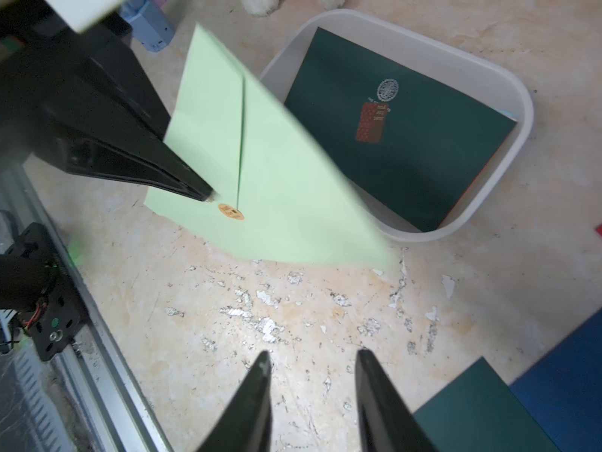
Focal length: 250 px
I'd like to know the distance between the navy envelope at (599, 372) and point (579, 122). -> About 204 millimeters.
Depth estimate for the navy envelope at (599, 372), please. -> Depth: 190 millimeters.
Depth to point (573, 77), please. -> Maybe 245 millimeters.
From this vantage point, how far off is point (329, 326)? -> 254 millimeters, roughly.
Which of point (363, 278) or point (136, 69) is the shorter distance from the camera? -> Point (136, 69) is closer to the camera.
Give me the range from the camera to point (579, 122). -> Depth: 234 millimeters.
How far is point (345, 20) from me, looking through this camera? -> Around 267 millimeters.
